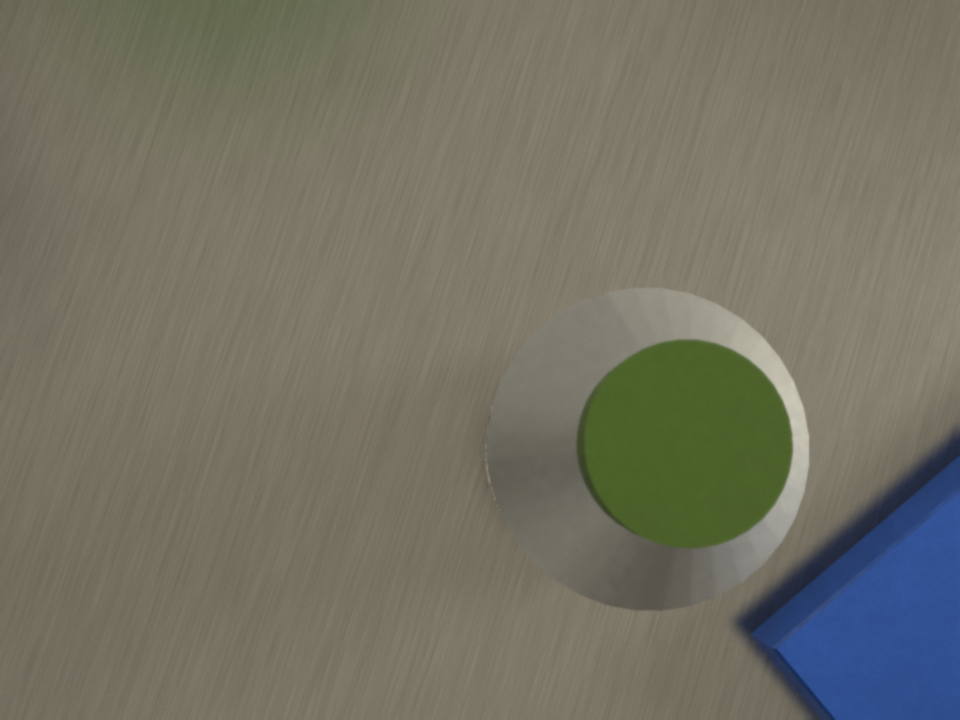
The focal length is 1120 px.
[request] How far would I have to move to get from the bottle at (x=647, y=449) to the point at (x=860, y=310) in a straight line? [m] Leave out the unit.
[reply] 0.153
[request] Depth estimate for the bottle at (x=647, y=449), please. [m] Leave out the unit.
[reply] 0.160
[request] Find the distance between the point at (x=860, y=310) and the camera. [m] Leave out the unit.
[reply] 0.290
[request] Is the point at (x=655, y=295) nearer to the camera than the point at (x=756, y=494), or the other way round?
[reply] point at (x=756, y=494)
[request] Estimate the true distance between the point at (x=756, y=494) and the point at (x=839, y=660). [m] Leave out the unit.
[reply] 0.121
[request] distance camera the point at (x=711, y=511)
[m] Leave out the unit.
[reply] 0.159
